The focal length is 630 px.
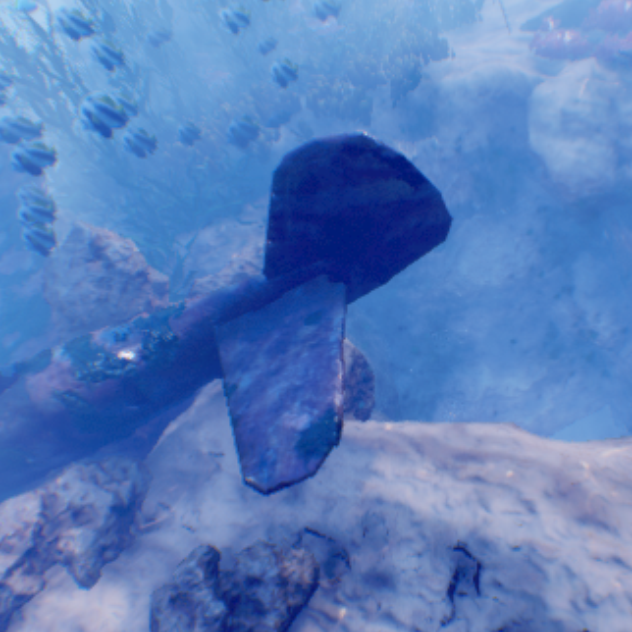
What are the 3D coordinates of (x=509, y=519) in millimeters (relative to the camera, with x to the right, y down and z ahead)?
(1698, 1768, 5233)

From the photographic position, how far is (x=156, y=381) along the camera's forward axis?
7717 millimetres

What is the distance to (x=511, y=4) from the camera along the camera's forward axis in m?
18.7

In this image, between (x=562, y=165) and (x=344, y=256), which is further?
(x=562, y=165)

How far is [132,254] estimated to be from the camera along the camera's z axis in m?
9.69

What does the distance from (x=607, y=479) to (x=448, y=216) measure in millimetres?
3056

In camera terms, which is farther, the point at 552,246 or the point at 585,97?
the point at 552,246

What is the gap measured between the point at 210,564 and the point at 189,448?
2563mm

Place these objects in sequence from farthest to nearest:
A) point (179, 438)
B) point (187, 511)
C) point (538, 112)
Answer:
point (538, 112) > point (179, 438) > point (187, 511)

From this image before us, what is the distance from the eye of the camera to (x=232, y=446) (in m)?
7.48

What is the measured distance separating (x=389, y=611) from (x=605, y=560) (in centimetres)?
192

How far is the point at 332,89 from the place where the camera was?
1440 cm

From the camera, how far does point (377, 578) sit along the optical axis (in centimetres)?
567

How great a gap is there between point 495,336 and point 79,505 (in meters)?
11.1

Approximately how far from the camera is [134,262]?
9659 mm

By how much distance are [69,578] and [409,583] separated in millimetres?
3699

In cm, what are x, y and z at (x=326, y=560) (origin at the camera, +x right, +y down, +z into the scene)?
(15, 239, 614)

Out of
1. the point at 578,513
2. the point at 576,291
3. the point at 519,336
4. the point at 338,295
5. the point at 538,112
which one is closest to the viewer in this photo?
the point at 578,513

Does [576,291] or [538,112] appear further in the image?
[576,291]

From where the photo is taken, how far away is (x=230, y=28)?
11836 millimetres

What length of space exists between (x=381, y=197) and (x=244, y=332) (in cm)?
205

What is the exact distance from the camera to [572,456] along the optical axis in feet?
19.4

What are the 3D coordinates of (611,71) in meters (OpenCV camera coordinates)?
(6.52, -5.37, 13.04)
